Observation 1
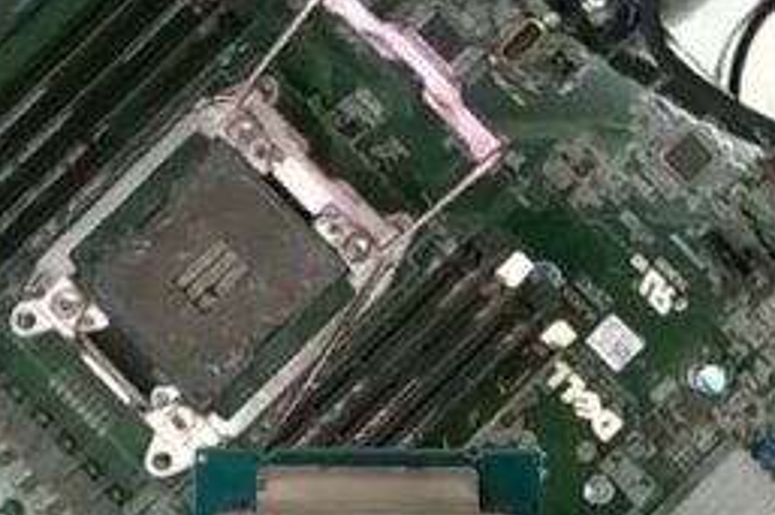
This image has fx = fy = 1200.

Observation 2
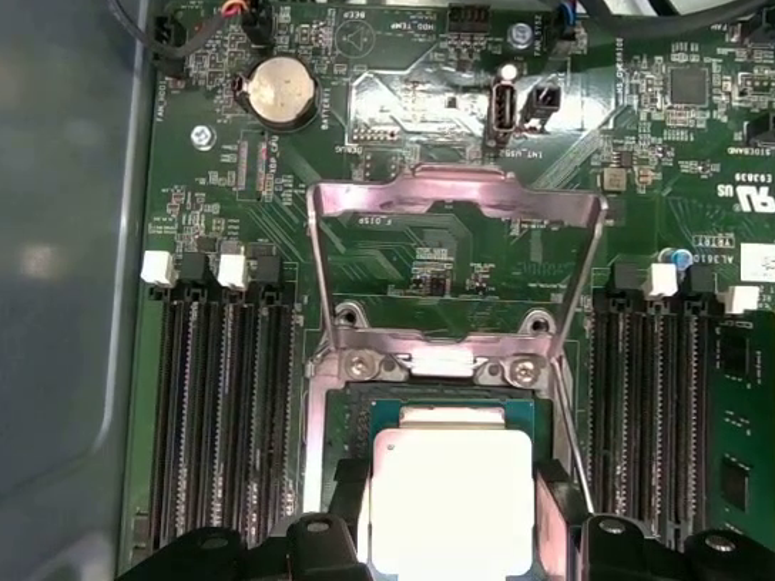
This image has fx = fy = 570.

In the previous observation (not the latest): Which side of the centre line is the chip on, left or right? left
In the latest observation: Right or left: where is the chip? right
